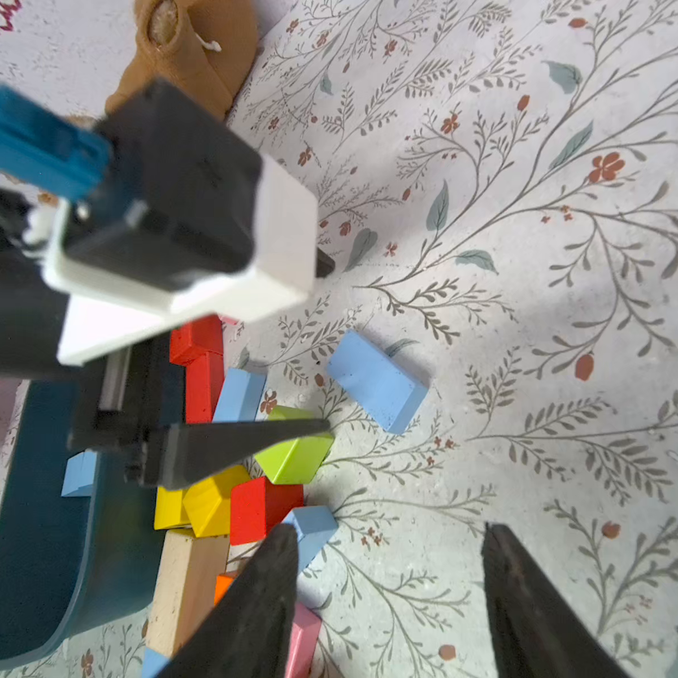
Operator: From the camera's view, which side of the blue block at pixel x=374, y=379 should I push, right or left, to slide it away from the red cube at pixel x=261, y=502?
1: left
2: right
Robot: 1: left
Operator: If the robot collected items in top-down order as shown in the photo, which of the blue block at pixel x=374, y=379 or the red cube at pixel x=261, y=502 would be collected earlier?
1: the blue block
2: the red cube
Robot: 1: the blue block
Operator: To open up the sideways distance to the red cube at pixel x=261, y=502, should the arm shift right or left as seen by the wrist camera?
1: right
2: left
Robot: 1: right
